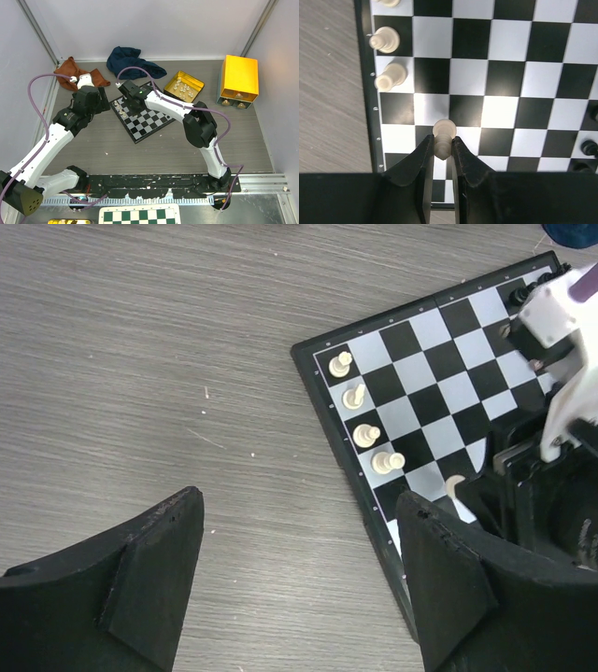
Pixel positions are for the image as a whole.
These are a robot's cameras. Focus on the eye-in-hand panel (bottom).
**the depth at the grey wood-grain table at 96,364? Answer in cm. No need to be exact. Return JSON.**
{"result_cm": 34}

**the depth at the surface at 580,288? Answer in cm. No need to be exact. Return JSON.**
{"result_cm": 15}

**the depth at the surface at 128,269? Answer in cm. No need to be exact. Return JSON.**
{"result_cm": 35}

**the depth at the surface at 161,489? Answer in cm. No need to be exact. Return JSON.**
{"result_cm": 34}

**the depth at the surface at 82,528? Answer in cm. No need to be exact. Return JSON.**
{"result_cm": 33}

